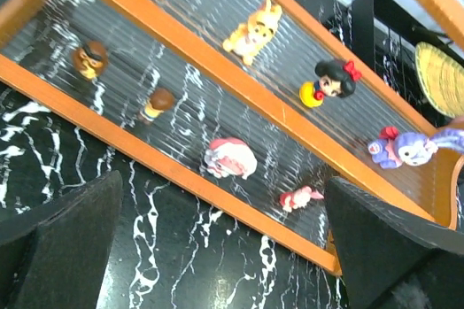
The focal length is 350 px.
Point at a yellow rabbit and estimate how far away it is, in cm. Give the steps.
Position in the image: (252, 35)
Endpoints: (236, 53), (276, 4)
Size in pixels = sqrt((276 - 236)^2 + (53 - 4)^2) = 63 px
Actual size: about 5.0 cm
Distance from the camera = focal length * actual size / size in pixels = 350 * 5.0 / 63 = 27.8 cm
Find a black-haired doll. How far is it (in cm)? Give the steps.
Position in the image: (337, 75)
Endpoints: (299, 90), (357, 71)
Size in pixels = sqrt((357 - 299)^2 + (90 - 71)^2) = 61 px
Actual size: about 5.4 cm
Distance from the camera = focal length * actual size / size in pixels = 350 * 5.4 / 61 = 31.0 cm
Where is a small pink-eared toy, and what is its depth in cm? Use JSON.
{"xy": [297, 199], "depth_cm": 42.2}
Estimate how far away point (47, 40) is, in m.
0.366
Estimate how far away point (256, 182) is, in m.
0.459
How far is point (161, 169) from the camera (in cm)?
37.0
